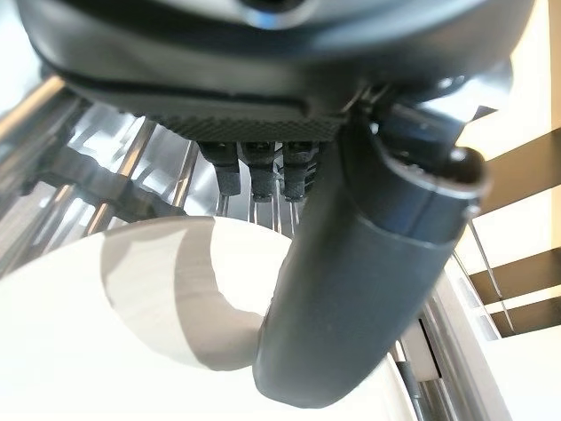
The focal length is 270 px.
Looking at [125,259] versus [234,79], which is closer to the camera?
[234,79]

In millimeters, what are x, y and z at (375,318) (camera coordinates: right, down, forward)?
(21, 24, 59)

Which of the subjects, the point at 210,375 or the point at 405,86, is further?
the point at 210,375

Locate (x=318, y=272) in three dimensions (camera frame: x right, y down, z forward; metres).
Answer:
(0.008, 0.014, 0.060)

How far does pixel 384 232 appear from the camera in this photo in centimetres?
4.9

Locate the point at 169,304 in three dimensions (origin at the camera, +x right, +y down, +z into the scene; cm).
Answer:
(-5.1, 4.3, 12.2)

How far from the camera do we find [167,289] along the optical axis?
0.124 meters

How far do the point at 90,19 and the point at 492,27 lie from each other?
2.36 inches

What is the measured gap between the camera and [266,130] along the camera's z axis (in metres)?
0.077

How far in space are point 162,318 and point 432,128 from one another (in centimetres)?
12.4

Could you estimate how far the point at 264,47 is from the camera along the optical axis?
0.142ft

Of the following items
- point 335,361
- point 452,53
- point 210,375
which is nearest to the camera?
point 452,53

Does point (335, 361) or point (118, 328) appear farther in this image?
point (118, 328)

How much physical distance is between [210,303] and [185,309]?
11mm

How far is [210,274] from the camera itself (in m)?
0.130

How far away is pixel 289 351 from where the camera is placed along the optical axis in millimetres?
75

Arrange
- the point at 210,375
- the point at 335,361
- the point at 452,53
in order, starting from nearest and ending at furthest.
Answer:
the point at 452,53
the point at 335,361
the point at 210,375

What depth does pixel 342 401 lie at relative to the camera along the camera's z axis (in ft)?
0.404

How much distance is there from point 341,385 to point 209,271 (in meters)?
0.079

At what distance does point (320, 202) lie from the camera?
5.9 centimetres

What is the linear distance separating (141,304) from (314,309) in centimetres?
9.1

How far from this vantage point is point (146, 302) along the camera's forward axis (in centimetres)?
12.0

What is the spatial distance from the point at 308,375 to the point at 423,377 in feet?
0.617
